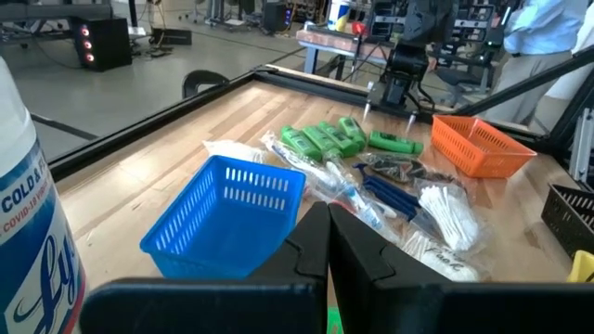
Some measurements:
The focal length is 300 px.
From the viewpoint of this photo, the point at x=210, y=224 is 12.9 inches away.
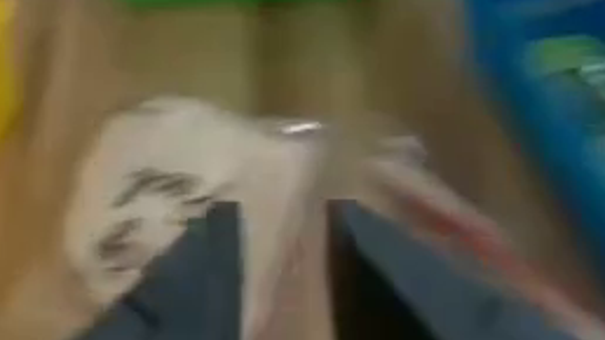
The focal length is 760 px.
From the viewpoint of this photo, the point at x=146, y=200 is 10.3 inches away.
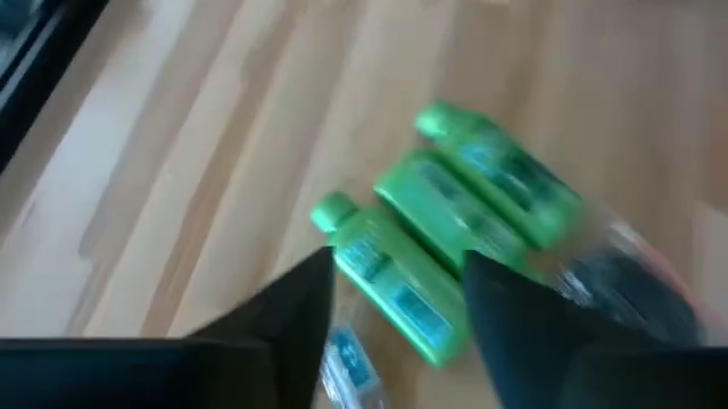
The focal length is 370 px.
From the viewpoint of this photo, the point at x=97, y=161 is 9.0 inches away.
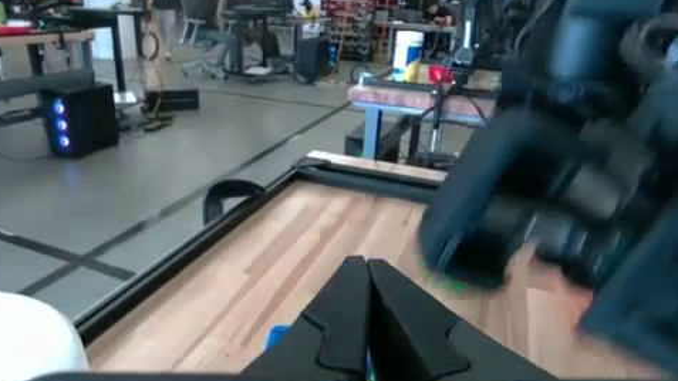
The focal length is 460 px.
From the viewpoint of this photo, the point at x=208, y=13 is 212.1 inches away.
